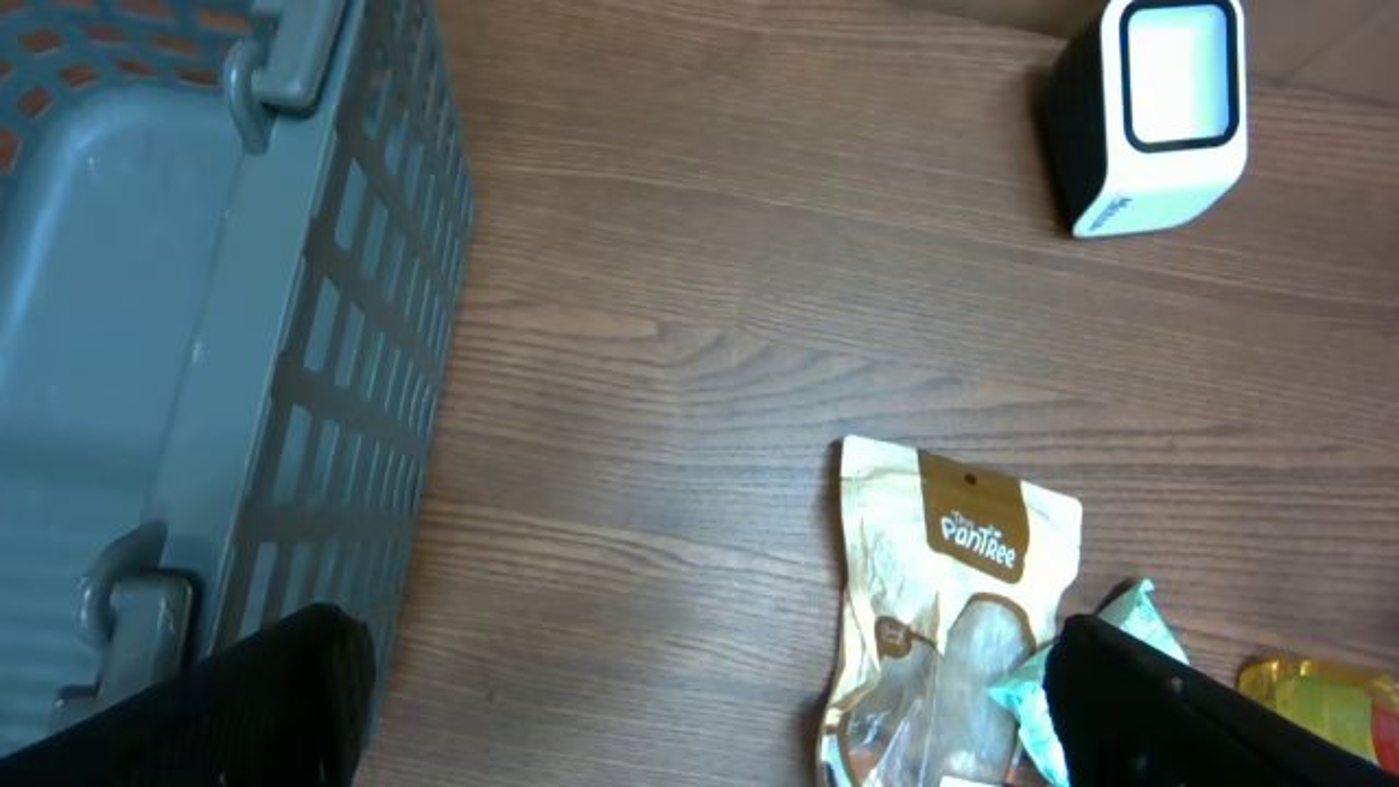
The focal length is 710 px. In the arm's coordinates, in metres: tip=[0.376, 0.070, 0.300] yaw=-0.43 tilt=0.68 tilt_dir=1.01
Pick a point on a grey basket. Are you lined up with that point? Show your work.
Grey basket: pixel (230, 447)
Spot straight below the gripper: (643, 577)
Gap right in the image ≈ -0.092 m
Gap up in the image ≈ 0.033 m
Image right, in the arm's axes = (cos(yaw), sin(yaw)) = (cos(-0.43), sin(-0.43)) = (0.909, -0.417)
Image up, in the arm's axes = (-sin(yaw), cos(yaw)) = (0.417, 0.909)
Move = gap right × image right + gap up × image up = -0.092 × (0.909, -0.417) + 0.033 × (0.417, 0.909) = (-0.070, 0.068) m
Target = tip + move = (0.376, 0.070) + (-0.070, 0.068) = (0.306, 0.138) m
Length of the move = √((-0.070)² + 0.068²) = 0.098 m
Lined up (within 0.02 m)? 0.098 ≥ 0.02, so no
